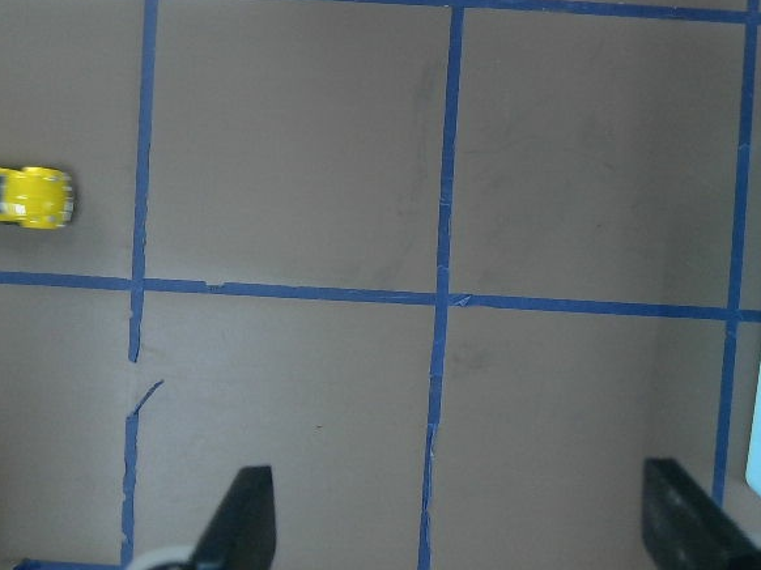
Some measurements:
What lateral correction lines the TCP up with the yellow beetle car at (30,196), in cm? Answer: left 30
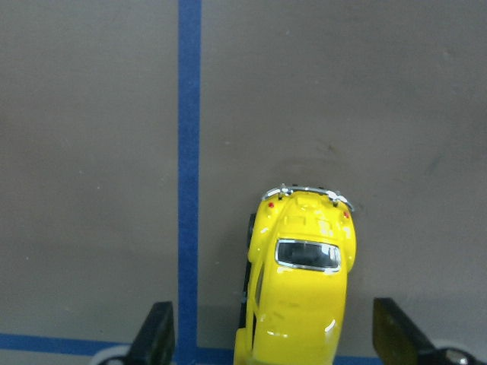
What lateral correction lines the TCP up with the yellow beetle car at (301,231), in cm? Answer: right 1
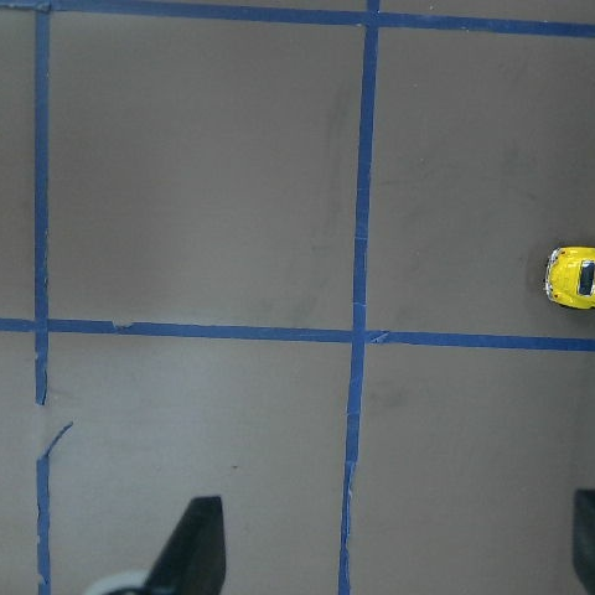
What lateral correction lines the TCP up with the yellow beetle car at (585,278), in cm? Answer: right 16
